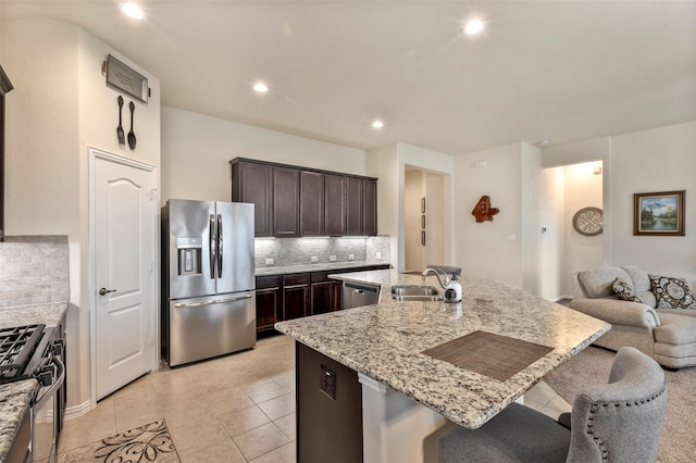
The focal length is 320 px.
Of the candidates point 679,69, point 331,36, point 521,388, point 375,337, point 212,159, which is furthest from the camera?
point 212,159

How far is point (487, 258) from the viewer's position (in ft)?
20.1

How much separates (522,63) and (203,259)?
12.4 ft

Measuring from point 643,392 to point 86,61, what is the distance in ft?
12.6

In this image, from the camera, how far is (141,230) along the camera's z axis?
3.11 m

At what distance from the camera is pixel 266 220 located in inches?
177

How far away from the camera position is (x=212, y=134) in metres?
4.40

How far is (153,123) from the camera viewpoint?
127 inches

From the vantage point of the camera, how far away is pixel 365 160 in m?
6.23

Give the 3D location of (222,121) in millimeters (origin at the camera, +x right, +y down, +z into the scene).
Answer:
(-1756, -1543, 4488)

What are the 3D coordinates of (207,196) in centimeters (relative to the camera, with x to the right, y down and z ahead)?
(-191, -48, 436)

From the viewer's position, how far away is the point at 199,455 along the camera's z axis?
2.06m

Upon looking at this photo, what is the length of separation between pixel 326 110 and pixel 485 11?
2.22 m

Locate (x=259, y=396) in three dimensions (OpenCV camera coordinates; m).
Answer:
(-0.77, 1.43, 2.79)

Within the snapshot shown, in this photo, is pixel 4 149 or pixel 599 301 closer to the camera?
pixel 4 149

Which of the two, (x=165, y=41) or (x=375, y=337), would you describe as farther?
(x=165, y=41)

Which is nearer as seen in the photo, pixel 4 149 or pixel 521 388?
pixel 521 388

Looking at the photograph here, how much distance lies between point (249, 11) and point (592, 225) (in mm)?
7098

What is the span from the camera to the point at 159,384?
9.92 feet

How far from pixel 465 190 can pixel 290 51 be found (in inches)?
187

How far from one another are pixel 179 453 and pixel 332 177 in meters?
4.03

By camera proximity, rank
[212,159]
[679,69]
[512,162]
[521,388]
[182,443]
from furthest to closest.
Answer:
[512,162], [212,159], [679,69], [182,443], [521,388]

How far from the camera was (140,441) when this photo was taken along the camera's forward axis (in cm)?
219
